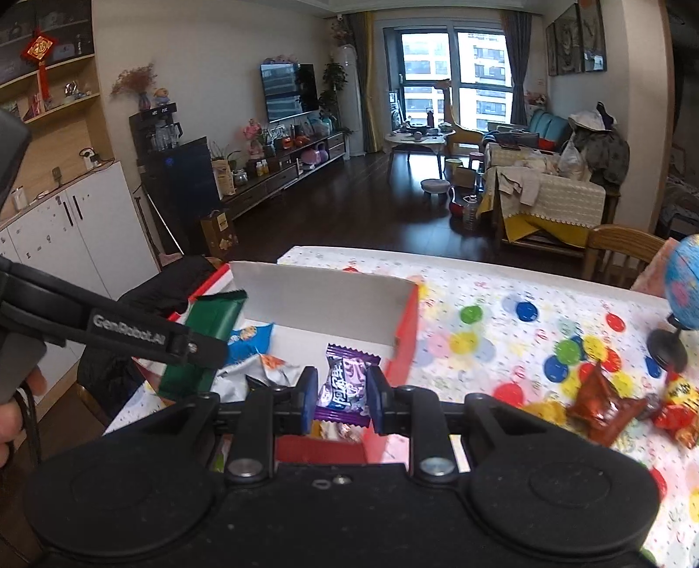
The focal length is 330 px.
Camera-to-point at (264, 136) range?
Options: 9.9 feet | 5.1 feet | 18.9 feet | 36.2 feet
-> 9.9 feet
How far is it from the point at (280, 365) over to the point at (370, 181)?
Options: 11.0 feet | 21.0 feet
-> 11.0 feet
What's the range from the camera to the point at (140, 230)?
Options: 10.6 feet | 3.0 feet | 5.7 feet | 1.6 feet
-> 5.7 feet
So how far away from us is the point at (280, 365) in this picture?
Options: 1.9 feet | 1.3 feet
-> 1.3 feet
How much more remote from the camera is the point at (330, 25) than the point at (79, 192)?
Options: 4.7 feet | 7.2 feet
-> 7.2 feet
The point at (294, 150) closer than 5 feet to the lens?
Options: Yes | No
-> No
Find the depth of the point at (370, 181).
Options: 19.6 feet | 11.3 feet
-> 11.3 feet
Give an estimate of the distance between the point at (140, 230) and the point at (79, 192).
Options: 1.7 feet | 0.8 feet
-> 1.7 feet
